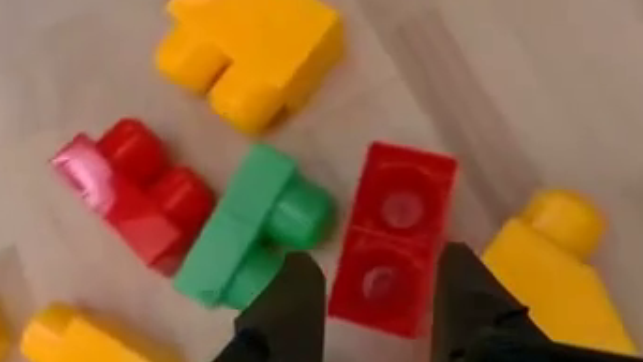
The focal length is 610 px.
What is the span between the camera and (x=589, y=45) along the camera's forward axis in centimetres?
25.2

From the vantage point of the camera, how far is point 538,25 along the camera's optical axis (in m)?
0.26

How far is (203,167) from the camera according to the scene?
26.0cm

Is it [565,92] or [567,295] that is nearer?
[567,295]

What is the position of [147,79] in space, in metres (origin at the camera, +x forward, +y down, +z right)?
(0.273, -0.047, -0.080)

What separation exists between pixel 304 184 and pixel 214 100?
53 mm

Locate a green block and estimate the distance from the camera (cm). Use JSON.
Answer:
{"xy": [254, 226], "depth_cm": 22.1}

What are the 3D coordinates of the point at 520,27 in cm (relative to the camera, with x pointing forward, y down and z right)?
(25.7, -6.3, 8.0)

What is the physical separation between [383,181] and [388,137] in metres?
0.04

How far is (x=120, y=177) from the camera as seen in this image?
23.2 centimetres

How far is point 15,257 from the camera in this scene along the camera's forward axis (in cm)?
26.3

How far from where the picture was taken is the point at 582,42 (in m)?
0.25

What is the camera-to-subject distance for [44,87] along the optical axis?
279 millimetres

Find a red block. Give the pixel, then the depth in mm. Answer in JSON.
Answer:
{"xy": [390, 237], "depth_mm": 210}

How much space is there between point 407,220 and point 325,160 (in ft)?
0.19

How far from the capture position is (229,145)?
0.26 m

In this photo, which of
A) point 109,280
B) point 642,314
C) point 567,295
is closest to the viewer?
point 567,295

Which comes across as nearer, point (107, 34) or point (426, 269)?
point (426, 269)

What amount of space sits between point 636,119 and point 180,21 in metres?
0.18
